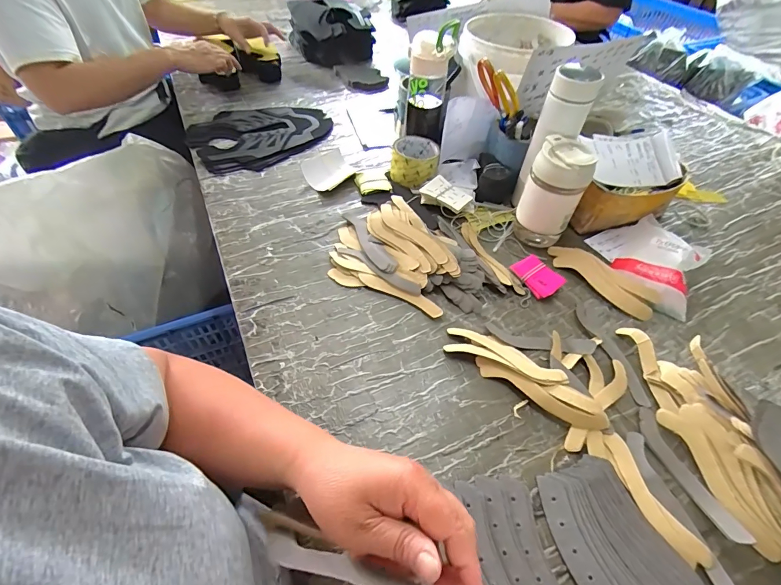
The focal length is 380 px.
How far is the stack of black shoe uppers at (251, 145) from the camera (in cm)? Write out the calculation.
Opposite edges: (187, 144), (332, 129)
Actual size ≈ 31.7 cm
Apparent size = √((332 - 187)² + (144 - 129)²) = 146 px
Depth = focal length · actual size / apparent size = 380 · 31.7 / 146 = 82.5 cm
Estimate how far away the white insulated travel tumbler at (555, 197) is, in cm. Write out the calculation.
Opposite edges: (580, 138), (523, 243)
Actual size ≈ 18.3 cm
Apparent size = √((580 - 523)² + (243 - 138)²) = 119 px
Depth = focal length · actual size / apparent size = 380 · 18.3 / 119 = 58.4 cm
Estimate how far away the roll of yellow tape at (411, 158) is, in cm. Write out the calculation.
Opposite edges: (414, 135), (414, 188)
Actual size ≈ 9.9 cm
Apparent size = 188 - 135 = 53 px
Depth = focal length · actual size / apparent size = 380 · 9.9 / 53 = 71.0 cm
